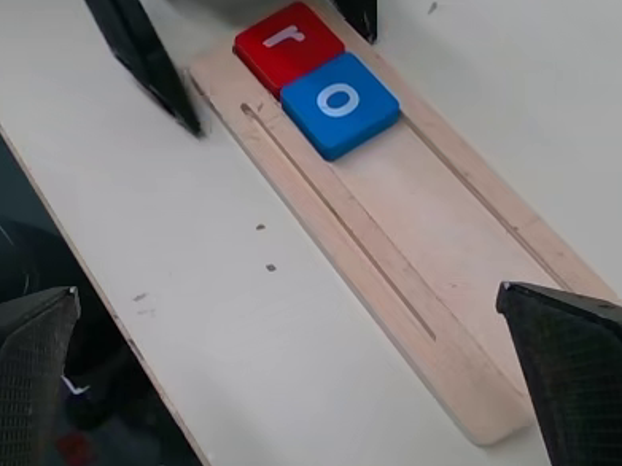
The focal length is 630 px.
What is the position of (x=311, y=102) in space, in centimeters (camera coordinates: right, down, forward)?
(-0.1, -4.6, 22.5)

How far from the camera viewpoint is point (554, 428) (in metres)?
0.09

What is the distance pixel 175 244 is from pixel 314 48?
8.8cm

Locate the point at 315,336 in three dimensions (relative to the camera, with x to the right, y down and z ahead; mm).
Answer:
(1, 33, 204)

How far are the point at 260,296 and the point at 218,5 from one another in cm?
12.4

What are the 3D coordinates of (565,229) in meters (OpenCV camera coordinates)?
(0.082, -0.001, 0.217)

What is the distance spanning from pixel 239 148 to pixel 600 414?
17.0 cm

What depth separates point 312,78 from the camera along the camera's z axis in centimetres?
22.9

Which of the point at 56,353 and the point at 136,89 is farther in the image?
the point at 136,89

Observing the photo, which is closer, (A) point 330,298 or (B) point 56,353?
(B) point 56,353

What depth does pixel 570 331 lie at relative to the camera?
0.293 feet

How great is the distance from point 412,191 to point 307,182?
3.5 centimetres

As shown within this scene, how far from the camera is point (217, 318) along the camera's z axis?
8.14 inches

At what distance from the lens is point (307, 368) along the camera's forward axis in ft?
0.66

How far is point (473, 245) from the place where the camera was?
0.691 feet

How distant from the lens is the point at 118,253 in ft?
0.71

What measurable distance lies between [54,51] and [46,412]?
0.673 ft

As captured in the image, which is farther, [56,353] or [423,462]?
[423,462]

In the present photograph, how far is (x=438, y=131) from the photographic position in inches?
8.84

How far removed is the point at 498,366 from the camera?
7.70 inches

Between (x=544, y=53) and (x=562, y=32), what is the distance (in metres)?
0.01
